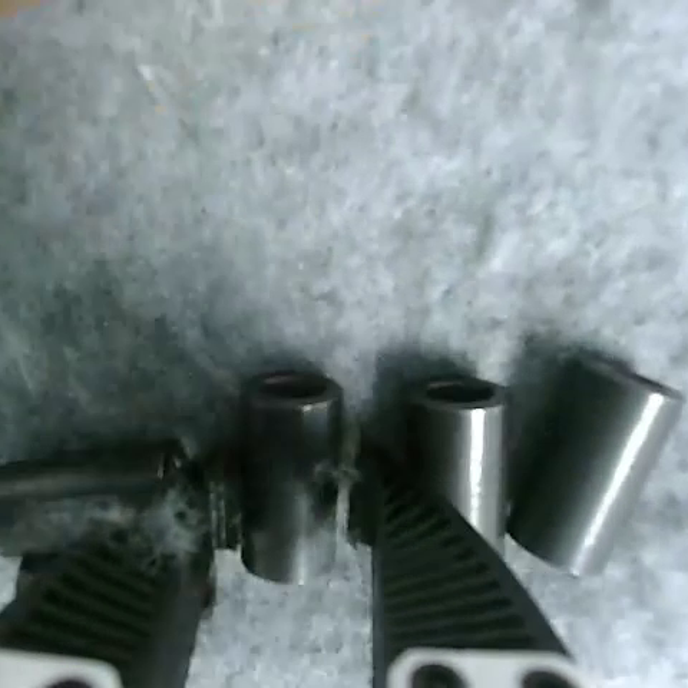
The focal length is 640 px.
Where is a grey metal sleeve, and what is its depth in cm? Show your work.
Position in the image: (599, 445)
Endpoints: (544, 558), (632, 371)
Span in pixels = sqrt((632 - 544)**2 + (558 - 371)**2) = 207 px
Real span ~ 3.3 cm
Distance = focal length * real span / span in pixels = 640 * 3.3 / 207 = 10.2 cm
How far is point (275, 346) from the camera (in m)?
0.12
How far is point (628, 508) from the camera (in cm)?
10.3
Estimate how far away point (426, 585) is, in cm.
8.8
